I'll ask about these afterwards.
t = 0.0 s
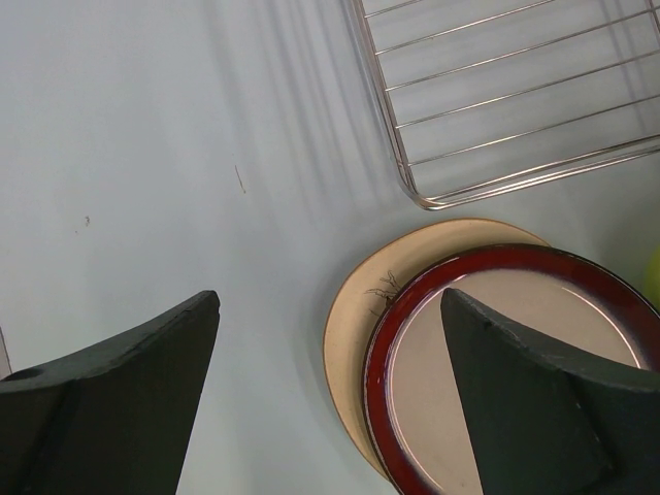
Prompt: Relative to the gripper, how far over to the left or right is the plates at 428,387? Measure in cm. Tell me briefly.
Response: 7.1 centimeters to the right, more or less.

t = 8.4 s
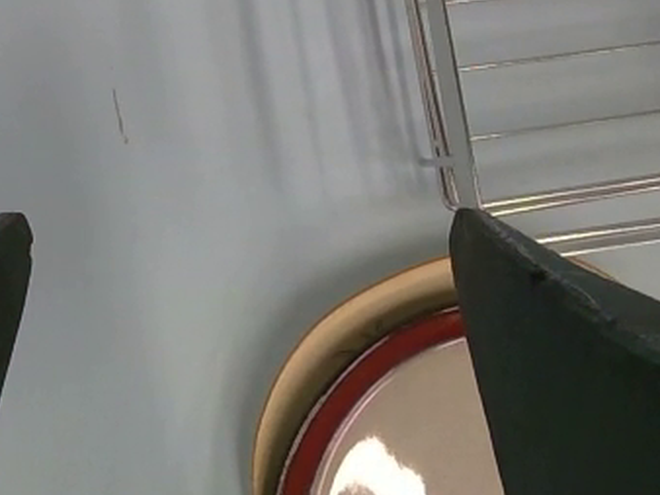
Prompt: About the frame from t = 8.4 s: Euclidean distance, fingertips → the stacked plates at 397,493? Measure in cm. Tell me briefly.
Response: It measures 21.8 centimeters.

